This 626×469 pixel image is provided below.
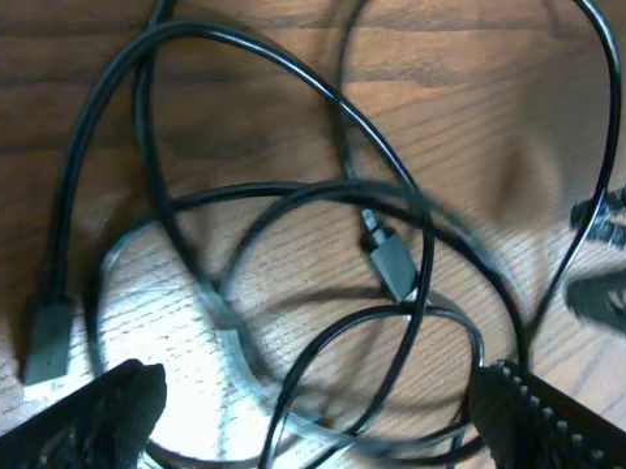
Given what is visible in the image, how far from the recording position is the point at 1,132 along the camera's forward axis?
0.100 metres

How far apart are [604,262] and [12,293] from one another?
288mm

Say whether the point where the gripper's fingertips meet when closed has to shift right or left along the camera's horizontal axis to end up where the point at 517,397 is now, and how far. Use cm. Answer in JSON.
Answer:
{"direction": "right", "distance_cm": 3.9}

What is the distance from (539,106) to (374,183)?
0.344 feet

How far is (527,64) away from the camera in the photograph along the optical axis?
0.191 m

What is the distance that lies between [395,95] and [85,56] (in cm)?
10.1

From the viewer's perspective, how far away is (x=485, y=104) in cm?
18.1

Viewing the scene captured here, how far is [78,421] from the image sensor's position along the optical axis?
68mm

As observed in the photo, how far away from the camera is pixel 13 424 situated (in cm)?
11.1

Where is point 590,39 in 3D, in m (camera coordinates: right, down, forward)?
(0.142, -0.100, 0.213)

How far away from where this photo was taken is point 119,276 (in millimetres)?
118

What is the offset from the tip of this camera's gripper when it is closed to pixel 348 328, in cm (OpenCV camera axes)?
(1.3, 0.2, 6.6)

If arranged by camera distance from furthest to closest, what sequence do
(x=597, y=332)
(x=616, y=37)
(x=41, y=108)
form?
(x=597, y=332) → (x=616, y=37) → (x=41, y=108)

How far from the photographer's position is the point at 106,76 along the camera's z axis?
0.108 m

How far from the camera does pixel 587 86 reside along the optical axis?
0.218m

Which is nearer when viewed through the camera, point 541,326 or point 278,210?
point 278,210

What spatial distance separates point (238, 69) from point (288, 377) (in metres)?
0.104

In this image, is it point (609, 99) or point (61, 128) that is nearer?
point (61, 128)

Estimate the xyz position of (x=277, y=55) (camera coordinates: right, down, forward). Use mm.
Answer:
(-11, -55, 129)

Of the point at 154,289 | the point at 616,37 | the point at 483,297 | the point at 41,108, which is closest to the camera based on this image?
the point at 41,108

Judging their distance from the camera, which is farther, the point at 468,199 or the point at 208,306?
the point at 468,199

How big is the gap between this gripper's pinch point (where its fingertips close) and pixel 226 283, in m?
0.051

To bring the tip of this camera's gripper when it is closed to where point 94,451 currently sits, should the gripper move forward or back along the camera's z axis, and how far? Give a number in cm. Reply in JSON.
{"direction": "back", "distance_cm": 2.1}

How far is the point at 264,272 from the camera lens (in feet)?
0.460

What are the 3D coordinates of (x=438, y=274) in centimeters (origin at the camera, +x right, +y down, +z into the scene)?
(5.5, 1.7, 18.2)

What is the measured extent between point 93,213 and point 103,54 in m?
0.041

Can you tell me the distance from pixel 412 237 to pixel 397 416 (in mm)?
79
